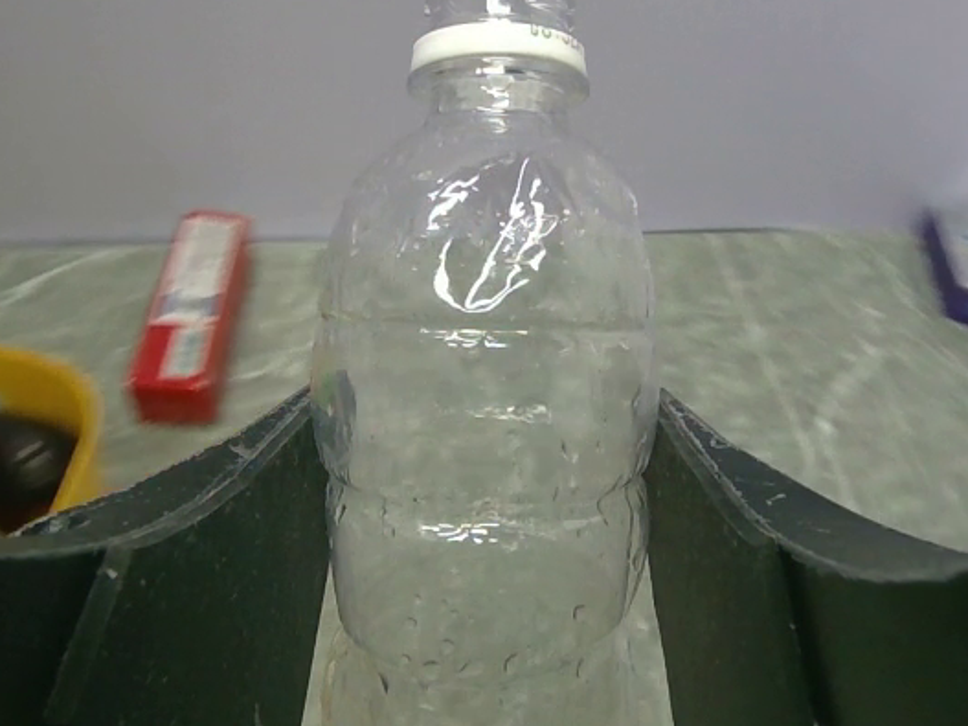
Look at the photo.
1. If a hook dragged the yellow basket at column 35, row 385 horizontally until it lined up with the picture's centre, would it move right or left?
Right
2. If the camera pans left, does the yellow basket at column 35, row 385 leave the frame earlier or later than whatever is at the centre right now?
Later
